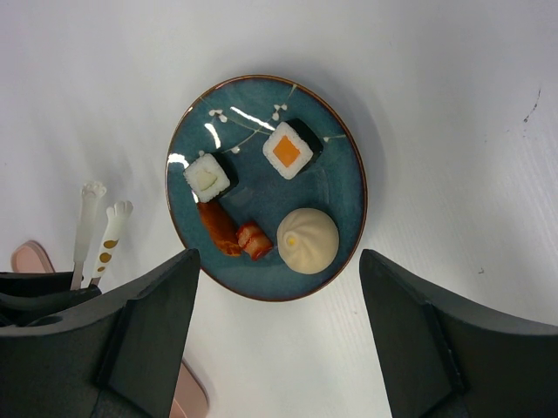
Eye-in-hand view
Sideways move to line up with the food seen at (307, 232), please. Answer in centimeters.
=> Right: 2 cm.
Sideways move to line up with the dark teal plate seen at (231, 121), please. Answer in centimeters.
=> Left: 5 cm.
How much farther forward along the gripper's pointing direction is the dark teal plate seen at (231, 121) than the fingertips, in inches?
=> 8 in.
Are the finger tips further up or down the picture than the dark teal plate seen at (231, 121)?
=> Down.
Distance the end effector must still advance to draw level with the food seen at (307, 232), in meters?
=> 0.09 m.
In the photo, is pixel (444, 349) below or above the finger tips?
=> Below.
